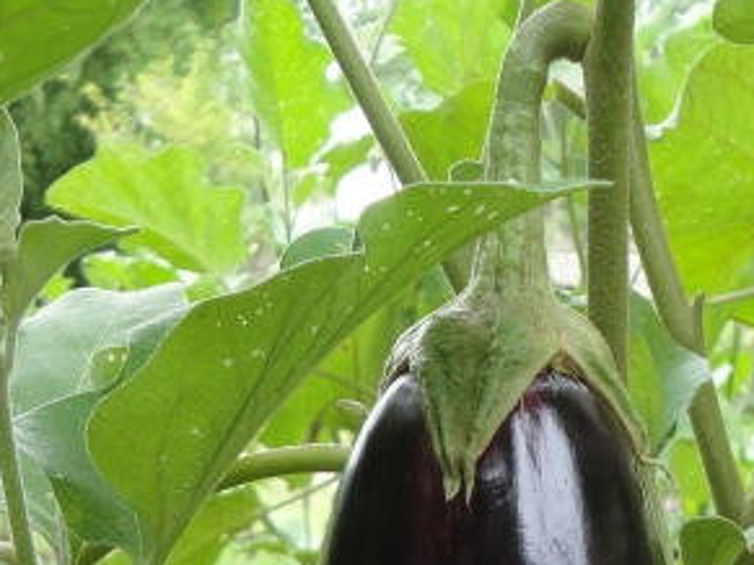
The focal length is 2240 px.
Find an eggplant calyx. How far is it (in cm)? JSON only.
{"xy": [509, 286], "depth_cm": 49.2}
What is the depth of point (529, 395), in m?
0.483
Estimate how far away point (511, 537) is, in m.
0.463
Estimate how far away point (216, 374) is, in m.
0.446
